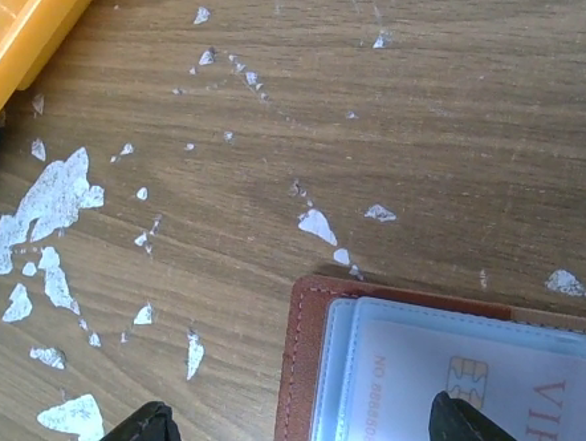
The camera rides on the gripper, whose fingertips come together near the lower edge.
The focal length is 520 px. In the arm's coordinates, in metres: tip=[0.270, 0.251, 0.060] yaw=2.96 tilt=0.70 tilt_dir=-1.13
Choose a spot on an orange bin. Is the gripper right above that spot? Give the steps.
Orange bin: pixel (9, 11)
Spot straight below the gripper: (373, 395)
Offset right in the picture ~ -0.104 m
Offset up in the picture ~ 0.113 m
Picture right, in the arm's axes = (cos(yaw), sin(yaw)) = (cos(2.96), sin(2.96)) = (-0.984, 0.181)
Picture up, in the arm's axes = (-sin(yaw), cos(yaw)) = (-0.181, -0.984)
Move = offset right * picture right + offset up * picture up = -0.104 * (-0.984, 0.181) + 0.113 * (-0.181, -0.984) = (0.082, -0.130) m
New position = tip + move = (0.270, 0.251) + (0.082, -0.130) = (0.352, 0.121) m
Length of the move = sqrt(0.082**2 + (-0.130)**2) = 0.154 m
Lined up (within 0.02 m)? 0.154 >= 0.02, so no
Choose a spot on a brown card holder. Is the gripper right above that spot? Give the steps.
Brown card holder: pixel (297, 369)
Spot straight below the gripper: (373, 395)
Offset right in the picture ~ -0.023 m
Offset up in the picture ~ 0.005 m
Picture right, in the arm's axes = (cos(yaw), sin(yaw)) = (cos(2.96), sin(2.96)) = (-0.984, 0.181)
Picture up, in the arm's axes = (-sin(yaw), cos(yaw)) = (-0.181, -0.984)
Move = offset right * picture right + offset up * picture up = -0.023 * (-0.984, 0.181) + 0.005 * (-0.181, -0.984) = (0.022, -0.009) m
New position = tip + move = (0.270, 0.251) + (0.022, -0.009) = (0.292, 0.242) m
Length of the move = sqrt(0.022**2 + (-0.009)**2) = 0.024 m
Lined up (within 0.02 m)? 0.024 >= 0.02, so no
